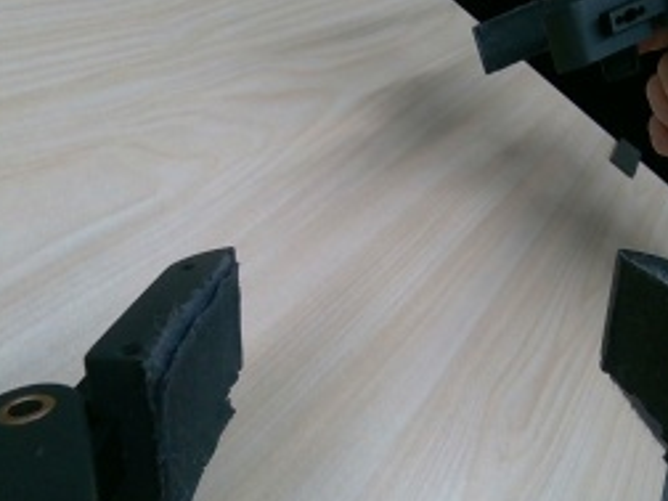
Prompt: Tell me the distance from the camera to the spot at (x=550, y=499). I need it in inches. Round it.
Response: around 8 inches

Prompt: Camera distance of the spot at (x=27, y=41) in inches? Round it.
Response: around 9 inches

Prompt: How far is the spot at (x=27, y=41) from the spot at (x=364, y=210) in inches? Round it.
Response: around 6 inches

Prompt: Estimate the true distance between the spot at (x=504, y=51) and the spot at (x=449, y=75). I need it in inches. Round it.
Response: around 4 inches

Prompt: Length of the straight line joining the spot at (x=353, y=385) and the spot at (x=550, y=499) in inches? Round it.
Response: around 3 inches

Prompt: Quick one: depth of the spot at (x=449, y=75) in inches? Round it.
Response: around 15 inches

